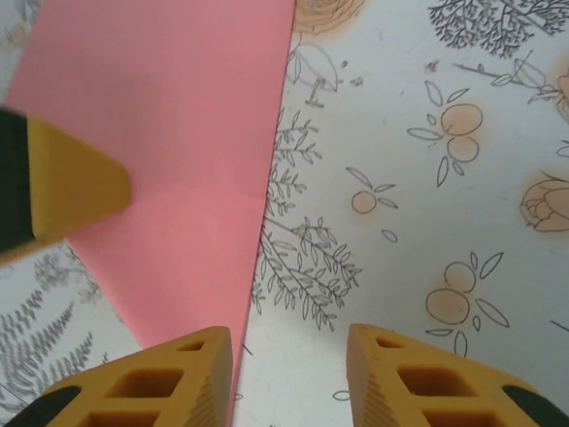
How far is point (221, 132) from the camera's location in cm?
15.5

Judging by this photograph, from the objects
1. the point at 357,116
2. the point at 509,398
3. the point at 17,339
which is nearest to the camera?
the point at 509,398

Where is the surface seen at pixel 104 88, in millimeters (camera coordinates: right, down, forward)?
(-82, -57, 172)

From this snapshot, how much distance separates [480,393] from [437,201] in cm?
7.4

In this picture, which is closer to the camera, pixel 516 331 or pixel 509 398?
pixel 509 398

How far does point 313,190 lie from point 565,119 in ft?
0.272

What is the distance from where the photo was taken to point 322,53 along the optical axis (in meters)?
0.147

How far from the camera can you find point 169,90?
0.163 meters

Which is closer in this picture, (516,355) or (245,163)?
(516,355)

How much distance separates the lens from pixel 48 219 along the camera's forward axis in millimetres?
109

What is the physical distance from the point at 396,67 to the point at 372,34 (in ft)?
0.055

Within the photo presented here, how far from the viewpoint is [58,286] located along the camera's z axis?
183mm

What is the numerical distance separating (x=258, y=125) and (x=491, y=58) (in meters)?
0.085

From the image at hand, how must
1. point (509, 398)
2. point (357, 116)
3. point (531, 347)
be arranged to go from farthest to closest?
point (357, 116) > point (531, 347) > point (509, 398)

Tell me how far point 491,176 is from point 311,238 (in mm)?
63

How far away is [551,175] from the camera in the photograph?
0.377ft

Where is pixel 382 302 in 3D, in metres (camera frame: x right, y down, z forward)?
(0.033, 0.030, 0.129)

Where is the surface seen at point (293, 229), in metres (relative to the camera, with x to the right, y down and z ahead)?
(0.003, 0.006, 0.143)

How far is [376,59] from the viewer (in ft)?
0.456

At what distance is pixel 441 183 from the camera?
0.126m

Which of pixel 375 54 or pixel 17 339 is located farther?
pixel 17 339

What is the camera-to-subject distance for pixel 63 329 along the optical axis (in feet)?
0.585

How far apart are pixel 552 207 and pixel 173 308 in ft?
0.447
